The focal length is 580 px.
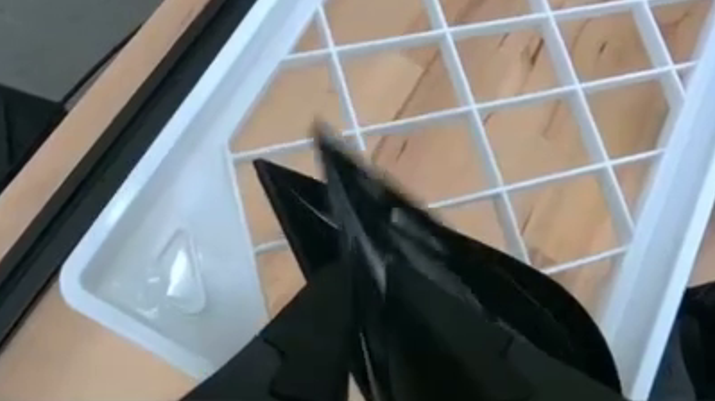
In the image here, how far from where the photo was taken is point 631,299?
6.56 inches

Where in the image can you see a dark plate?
(493, 310)

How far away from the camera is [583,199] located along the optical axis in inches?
13.35

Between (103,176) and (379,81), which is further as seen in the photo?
(379,81)

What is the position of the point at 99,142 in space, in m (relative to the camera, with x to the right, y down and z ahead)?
(-0.127, -0.029, 0.275)

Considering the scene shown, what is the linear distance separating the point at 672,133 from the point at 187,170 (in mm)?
147

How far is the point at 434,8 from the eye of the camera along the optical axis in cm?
18.0

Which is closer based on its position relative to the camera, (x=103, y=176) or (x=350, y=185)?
(x=350, y=185)

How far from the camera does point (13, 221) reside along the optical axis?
262mm

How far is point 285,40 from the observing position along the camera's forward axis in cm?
16.1

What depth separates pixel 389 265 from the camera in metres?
0.106

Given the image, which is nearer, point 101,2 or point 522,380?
point 522,380

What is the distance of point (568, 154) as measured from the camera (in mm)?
344

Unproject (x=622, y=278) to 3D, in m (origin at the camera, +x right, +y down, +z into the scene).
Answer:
(0.074, 0.022, 0.169)

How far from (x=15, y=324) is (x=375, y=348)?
0.705 ft

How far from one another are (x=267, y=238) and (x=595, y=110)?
271 millimetres

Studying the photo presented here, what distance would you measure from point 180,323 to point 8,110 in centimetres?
58.5

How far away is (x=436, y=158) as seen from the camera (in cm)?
32.2
